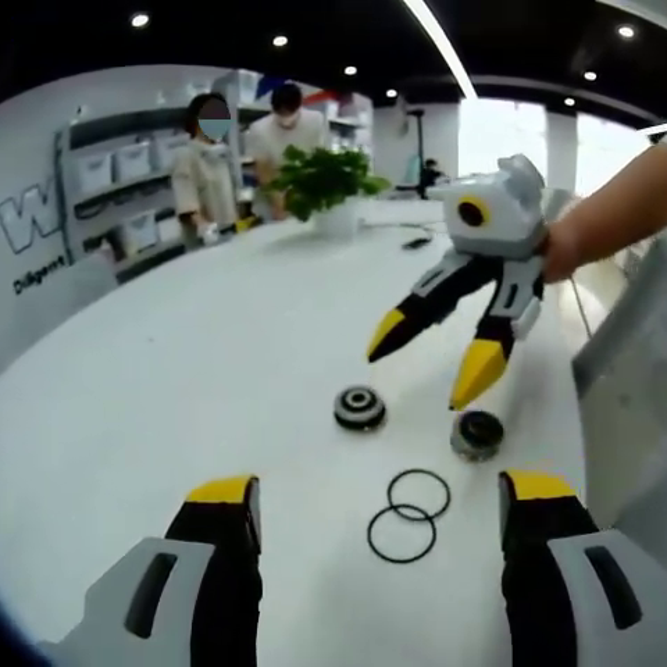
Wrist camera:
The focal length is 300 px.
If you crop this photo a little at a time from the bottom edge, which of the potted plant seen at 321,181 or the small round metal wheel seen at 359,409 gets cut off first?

The small round metal wheel

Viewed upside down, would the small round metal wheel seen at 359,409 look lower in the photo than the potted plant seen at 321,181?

No

